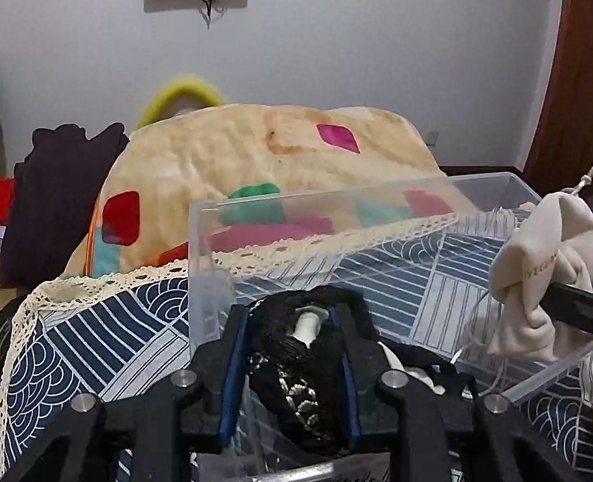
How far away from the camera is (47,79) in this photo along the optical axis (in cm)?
103.2

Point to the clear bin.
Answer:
(485, 199)

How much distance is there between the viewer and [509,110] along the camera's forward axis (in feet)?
5.730

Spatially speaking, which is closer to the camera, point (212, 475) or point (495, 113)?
point (212, 475)

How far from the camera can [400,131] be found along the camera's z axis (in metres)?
0.773

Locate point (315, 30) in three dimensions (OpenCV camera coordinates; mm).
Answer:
(82, -897, 1251)

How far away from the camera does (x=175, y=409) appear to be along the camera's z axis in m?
0.067

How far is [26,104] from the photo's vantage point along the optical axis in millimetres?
1055

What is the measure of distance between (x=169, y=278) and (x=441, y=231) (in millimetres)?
236

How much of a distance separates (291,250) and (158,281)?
10.9cm

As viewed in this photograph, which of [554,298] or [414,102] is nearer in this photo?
[554,298]

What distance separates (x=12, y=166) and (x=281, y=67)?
1377 millimetres

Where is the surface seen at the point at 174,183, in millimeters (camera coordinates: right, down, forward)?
(-204, -96, 534)

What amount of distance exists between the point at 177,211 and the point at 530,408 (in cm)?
51.3

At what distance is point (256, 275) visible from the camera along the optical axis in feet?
0.834

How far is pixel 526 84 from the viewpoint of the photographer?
64.77 inches

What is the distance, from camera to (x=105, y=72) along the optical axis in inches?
43.95

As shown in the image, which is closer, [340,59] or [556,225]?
[556,225]
